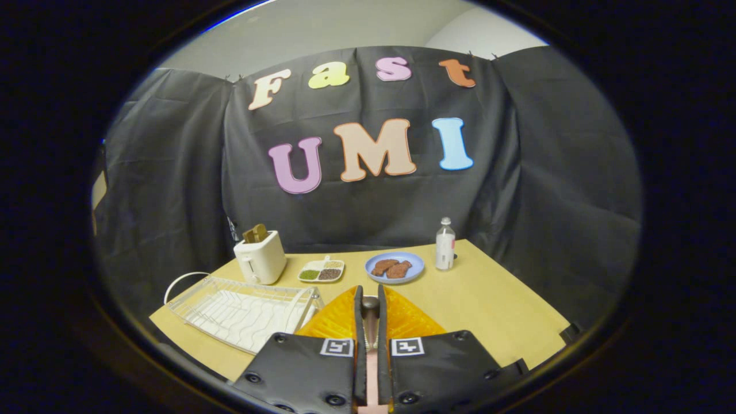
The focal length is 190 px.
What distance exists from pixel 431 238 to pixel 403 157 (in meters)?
0.461

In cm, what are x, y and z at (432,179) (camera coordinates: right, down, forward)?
(28.9, -19.0, 83.5)

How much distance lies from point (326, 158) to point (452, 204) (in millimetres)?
651

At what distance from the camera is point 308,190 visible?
88.2 cm

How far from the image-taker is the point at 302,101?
0.783m

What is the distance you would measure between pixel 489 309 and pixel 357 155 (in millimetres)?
846

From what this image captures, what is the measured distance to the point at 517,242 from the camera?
80.0 centimetres

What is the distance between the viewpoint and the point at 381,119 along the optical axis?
78.9 cm

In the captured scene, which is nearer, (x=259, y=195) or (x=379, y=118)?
(x=379, y=118)

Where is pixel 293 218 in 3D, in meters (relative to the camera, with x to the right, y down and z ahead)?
(-0.398, 0.022, 0.917)

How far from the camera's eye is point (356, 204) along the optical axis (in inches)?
34.85

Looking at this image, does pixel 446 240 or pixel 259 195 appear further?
pixel 259 195

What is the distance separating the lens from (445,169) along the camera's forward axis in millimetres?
820

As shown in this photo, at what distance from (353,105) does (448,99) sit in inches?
19.56

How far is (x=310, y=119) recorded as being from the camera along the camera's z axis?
2.638 ft

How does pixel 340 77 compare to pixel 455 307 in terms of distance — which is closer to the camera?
pixel 455 307

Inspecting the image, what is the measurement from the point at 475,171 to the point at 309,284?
3.005ft

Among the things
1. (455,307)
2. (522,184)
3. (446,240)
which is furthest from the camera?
(522,184)

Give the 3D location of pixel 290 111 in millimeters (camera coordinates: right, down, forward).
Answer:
(-431, -630, 797)

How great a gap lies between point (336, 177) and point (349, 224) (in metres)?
0.268

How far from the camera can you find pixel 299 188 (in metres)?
0.882

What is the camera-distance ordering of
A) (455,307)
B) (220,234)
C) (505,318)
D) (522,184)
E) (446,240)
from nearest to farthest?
(505,318) → (455,307) → (446,240) → (522,184) → (220,234)

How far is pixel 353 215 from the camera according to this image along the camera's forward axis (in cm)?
89.8
